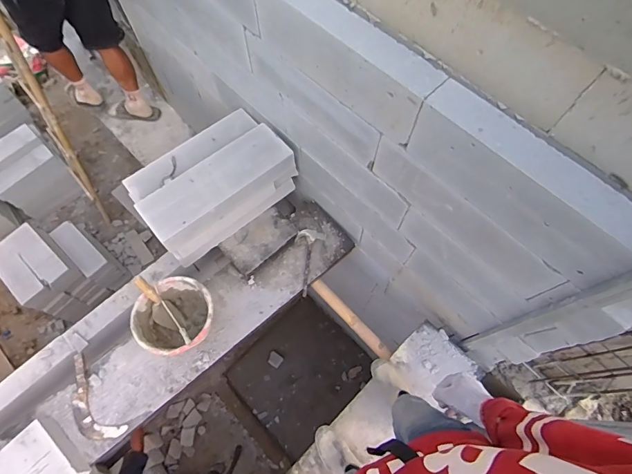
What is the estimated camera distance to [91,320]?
5.227 ft

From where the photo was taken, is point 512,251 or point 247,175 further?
point 247,175

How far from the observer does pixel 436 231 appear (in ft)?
3.845

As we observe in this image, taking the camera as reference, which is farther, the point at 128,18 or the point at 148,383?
the point at 128,18

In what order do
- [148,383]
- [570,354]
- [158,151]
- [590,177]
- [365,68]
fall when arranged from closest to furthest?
[590,177] < [365,68] < [570,354] < [148,383] < [158,151]

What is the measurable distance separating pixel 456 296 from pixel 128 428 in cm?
124.8

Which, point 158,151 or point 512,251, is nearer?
point 512,251

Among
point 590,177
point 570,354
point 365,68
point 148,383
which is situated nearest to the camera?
point 590,177

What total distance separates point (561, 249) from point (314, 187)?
1004 mm

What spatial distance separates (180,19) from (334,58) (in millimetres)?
897

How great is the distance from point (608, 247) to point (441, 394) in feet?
1.392

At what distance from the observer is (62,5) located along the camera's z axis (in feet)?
4.288

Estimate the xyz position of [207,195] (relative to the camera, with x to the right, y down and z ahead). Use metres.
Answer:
(-0.395, -0.153, 1.402)

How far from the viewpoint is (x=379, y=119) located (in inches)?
40.18

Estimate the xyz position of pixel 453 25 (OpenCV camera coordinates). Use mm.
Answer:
(300, -461, 835)

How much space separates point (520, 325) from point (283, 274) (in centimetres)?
87.7

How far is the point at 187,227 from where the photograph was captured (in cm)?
136.1

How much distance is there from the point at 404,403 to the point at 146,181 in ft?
4.016

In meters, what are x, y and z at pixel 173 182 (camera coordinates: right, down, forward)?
(-0.521, -0.202, 1.410)

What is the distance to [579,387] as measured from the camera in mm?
1313

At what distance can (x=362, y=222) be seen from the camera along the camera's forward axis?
5.015 ft

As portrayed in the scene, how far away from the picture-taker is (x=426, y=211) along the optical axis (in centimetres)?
114.0

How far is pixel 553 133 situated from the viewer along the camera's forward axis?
821 millimetres
